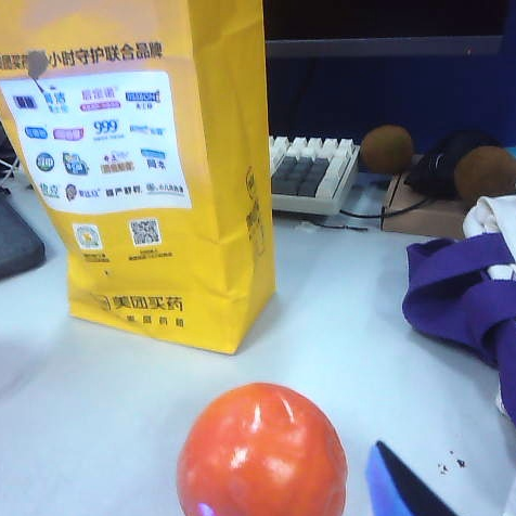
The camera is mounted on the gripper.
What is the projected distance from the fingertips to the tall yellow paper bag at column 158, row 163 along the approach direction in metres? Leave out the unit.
0.225
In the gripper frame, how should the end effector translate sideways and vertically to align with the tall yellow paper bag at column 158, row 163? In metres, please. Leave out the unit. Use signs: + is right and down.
[-0.037, 0.026]
